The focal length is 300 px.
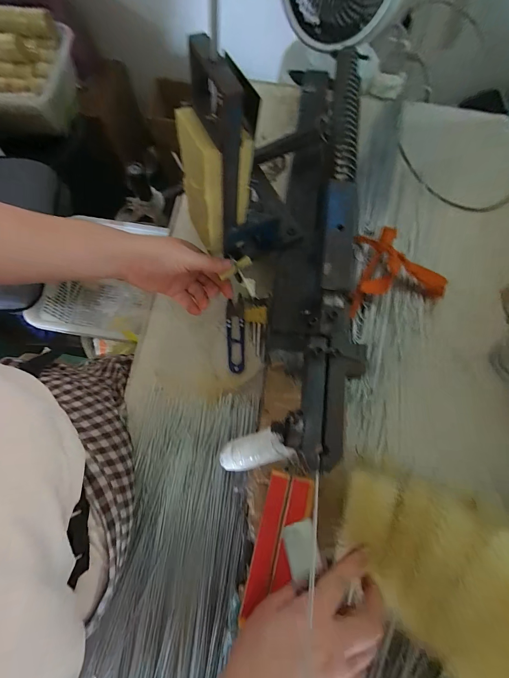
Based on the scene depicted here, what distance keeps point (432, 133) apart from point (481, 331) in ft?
1.251

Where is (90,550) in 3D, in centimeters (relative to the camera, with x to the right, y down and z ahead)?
(-15.3, 19.6, 27.5)

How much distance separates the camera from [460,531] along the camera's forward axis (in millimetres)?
243

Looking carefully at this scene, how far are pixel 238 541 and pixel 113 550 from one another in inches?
4.90

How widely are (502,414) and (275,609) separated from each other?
0.362m

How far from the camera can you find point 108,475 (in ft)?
0.999

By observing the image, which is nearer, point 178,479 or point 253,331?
point 178,479

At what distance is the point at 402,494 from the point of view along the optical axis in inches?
11.17

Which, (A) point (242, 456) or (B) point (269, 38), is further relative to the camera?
(B) point (269, 38)

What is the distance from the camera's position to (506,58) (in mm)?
995

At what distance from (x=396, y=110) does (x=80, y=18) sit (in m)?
1.222

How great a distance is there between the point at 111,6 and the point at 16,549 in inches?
61.58

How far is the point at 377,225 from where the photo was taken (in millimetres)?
476

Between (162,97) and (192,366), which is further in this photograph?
(162,97)

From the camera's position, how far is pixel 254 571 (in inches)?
11.85

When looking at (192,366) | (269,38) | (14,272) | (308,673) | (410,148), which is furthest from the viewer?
(269,38)

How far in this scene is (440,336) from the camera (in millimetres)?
433

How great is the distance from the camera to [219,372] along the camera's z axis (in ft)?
1.331

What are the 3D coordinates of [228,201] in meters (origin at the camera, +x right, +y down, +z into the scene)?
(-0.026, -0.136, 0.293)

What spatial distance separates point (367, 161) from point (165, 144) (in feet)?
3.471

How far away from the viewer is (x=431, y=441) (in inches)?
15.52

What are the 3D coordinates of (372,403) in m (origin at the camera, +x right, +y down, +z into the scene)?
(0.157, 0.086, 0.394)

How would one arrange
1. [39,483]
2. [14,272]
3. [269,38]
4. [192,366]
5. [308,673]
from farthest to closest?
[269,38] > [192,366] > [14,272] > [308,673] > [39,483]
